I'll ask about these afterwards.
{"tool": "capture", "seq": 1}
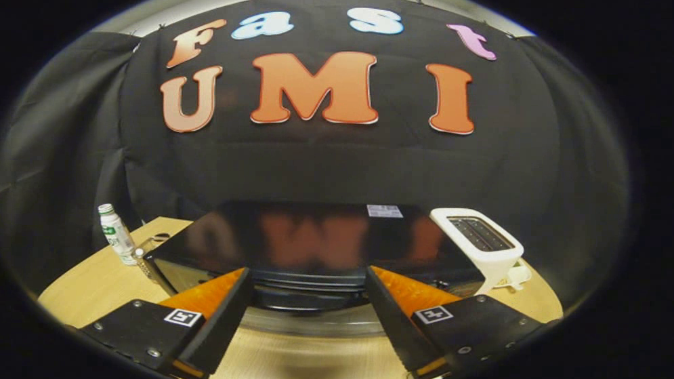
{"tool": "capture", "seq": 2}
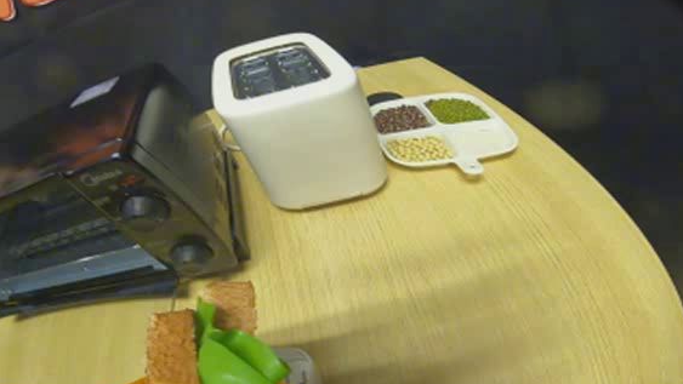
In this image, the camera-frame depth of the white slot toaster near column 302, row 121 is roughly 11.5 inches.
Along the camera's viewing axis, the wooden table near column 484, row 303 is 10.9 inches out.
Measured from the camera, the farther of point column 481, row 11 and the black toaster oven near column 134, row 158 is point column 481, row 11.
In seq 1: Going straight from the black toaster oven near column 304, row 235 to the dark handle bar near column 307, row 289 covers 3.5 inches.
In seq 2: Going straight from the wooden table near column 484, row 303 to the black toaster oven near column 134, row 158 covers 10.5 inches.
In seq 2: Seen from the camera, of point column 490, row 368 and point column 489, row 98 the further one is point column 489, row 98.
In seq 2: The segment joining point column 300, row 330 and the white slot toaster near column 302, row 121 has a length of 7.1 inches.
